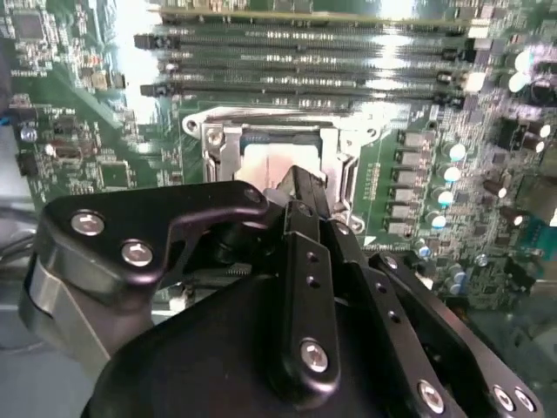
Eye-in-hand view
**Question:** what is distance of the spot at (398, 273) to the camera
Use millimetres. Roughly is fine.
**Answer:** 113

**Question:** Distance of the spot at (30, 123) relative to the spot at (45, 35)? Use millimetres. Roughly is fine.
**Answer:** 46

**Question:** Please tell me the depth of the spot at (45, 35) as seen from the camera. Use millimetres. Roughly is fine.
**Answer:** 164

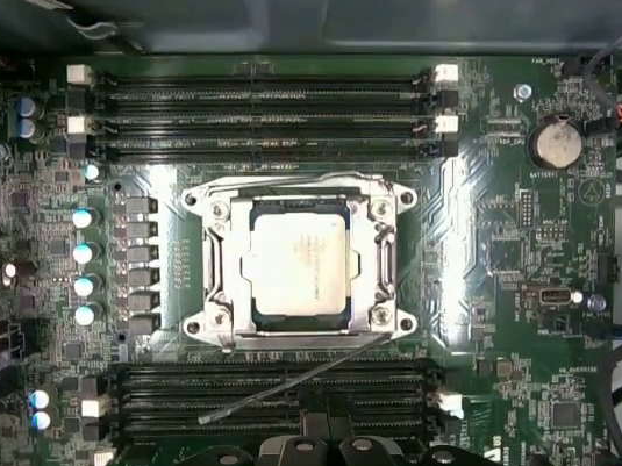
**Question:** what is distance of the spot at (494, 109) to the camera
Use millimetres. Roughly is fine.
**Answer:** 207

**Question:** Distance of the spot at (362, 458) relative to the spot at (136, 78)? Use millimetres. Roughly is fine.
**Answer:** 172

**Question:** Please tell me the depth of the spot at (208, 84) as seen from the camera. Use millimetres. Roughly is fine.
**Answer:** 198

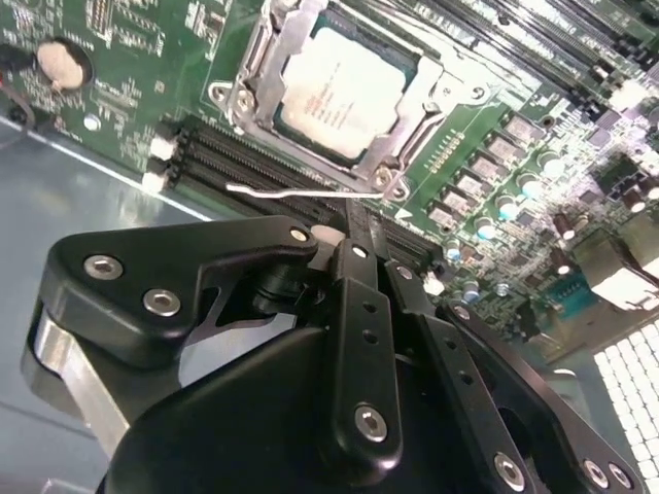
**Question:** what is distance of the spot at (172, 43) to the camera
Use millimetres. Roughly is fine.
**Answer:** 170

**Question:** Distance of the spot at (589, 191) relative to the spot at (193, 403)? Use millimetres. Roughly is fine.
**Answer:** 191

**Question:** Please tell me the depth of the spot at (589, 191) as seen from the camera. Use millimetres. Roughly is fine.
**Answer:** 183

